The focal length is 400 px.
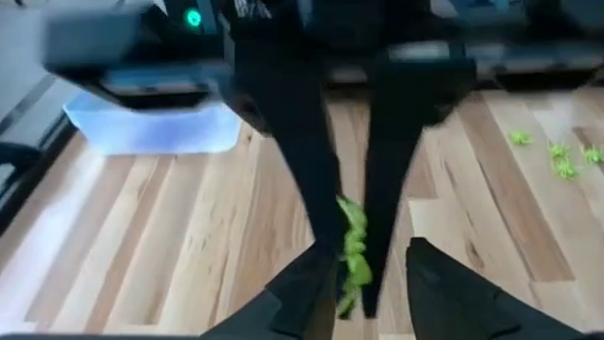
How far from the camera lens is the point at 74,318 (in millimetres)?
341

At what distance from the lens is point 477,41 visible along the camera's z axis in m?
0.12

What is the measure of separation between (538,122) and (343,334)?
37.1 centimetres

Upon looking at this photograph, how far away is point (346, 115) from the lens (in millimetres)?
524

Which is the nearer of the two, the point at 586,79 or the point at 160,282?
the point at 586,79

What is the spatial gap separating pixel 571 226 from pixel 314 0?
370 millimetres

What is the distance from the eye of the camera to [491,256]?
345 millimetres

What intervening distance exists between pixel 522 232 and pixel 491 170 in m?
0.09

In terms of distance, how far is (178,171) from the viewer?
18.49 inches

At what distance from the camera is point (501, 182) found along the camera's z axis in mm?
412

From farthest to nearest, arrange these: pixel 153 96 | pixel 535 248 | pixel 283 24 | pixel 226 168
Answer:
pixel 226 168 > pixel 535 248 > pixel 153 96 > pixel 283 24

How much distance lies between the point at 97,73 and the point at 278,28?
0.06 metres

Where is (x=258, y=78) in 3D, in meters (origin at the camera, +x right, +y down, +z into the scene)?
(-0.012, -0.026, 0.117)

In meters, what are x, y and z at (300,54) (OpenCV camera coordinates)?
(0.000, -0.034, 0.121)

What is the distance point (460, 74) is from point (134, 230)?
1.229ft

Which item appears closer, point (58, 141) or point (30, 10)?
point (58, 141)

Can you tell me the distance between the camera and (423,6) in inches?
4.88

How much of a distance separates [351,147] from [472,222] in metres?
0.17

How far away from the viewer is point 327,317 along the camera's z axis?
0.263ft

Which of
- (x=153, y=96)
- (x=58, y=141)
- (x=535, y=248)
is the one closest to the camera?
(x=153, y=96)

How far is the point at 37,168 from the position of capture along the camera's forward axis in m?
0.47

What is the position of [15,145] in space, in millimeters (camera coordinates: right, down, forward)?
(-311, -25, 462)

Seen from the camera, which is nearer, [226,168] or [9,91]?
[226,168]
